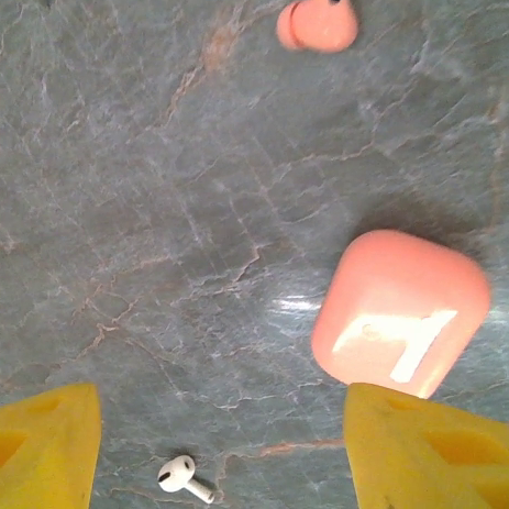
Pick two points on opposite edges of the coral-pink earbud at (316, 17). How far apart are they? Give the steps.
True size ≈ 2.1 cm
Edges: (279, 17), (355, 17)
Apparent size = 355 - 279 = 76 px
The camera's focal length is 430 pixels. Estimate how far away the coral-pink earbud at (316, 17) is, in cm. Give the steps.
Depth = focal length * true size / apparent size = 430 * 2.1 / 76 = 11.9 cm
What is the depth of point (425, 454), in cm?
6.2
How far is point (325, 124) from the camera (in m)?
0.14
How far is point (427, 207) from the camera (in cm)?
13.4
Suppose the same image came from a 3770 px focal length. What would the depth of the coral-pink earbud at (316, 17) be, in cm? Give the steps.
Depth = focal length * true size / apparent size = 3770 * 2.1 / 76 = 104.2 cm
